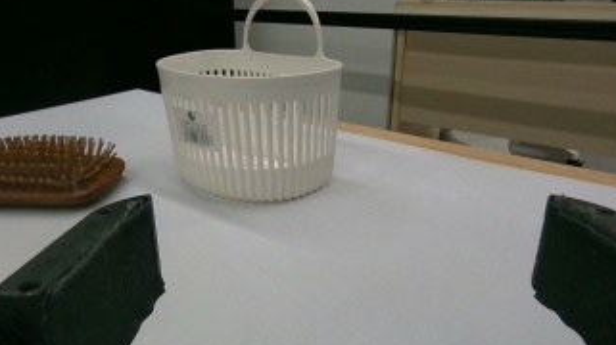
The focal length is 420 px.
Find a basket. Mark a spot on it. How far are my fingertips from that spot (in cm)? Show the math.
Where the fingertips would meet: pixel (340, 210), depth ≈ 11.2 cm
Basket: pixel (250, 119), depth ≈ 30.0 cm
Ahead = object depth - fingertip depth = 30.0 - 11.2 = 18.8 cm
Right of the fingertips ≈ -5.0 cm
Down from the fingertips ≈ -5.4 cm
Total distance = sqrt(ahead^2 + right^2 + down^2) = sqrt(18.8^2 + (-5.0)^2 + (-5.4)^2) = 20.2 cm
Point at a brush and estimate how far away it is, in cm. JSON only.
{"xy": [31, 173], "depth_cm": 32.5}
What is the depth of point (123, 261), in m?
0.08
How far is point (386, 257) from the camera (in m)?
0.27
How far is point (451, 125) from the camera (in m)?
1.47
